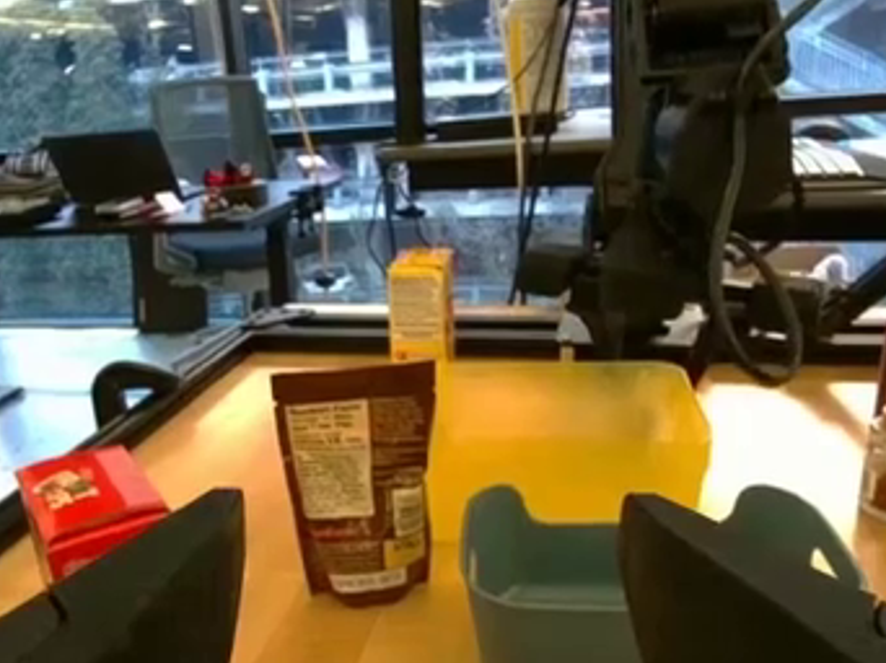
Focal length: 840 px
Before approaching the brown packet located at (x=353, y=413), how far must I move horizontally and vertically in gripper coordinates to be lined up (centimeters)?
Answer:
Left: 1.1 cm / down: 9.6 cm
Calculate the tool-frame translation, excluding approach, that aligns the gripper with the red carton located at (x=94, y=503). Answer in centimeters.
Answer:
Left: 10.0 cm / down: 8.3 cm
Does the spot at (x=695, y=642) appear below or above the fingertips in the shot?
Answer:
Below
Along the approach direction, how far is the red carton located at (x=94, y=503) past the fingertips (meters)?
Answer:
0.161 m
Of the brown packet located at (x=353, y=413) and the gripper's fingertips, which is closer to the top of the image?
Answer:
The brown packet located at (x=353, y=413)
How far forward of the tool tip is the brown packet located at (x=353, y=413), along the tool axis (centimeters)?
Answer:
27.7 cm
